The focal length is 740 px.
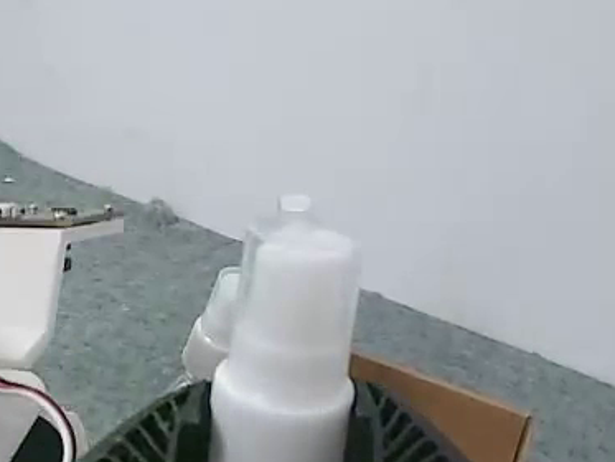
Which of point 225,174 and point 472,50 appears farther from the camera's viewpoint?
point 225,174

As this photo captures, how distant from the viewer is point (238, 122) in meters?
0.714

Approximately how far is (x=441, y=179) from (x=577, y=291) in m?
0.143

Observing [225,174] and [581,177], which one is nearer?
[581,177]

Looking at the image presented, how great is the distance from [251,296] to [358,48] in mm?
539

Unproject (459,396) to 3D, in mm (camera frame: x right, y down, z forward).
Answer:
(83, 91, 404)

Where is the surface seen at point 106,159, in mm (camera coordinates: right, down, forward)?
(-218, -78, 815)

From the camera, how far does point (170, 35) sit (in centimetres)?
72.1

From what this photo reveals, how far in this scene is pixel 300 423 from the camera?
0.385ft

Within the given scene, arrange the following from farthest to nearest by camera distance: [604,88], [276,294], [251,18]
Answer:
[251,18] → [604,88] → [276,294]

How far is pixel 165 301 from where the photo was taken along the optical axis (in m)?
0.596

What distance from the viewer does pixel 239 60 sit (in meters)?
0.691

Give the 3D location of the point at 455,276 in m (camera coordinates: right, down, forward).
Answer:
(0.130, 0.040, 0.645)

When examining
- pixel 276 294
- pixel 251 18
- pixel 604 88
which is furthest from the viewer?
pixel 251 18

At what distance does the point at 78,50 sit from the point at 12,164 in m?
0.159

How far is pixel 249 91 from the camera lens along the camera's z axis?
696mm

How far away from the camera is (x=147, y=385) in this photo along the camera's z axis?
1.589 ft

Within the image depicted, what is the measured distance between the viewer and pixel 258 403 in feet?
0.383

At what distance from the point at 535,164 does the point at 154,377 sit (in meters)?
0.330

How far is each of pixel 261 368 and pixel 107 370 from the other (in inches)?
16.00

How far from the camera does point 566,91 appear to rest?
1.815ft

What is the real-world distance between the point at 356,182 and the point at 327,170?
0.102 feet

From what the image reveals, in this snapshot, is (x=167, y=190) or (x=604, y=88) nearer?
(x=604, y=88)
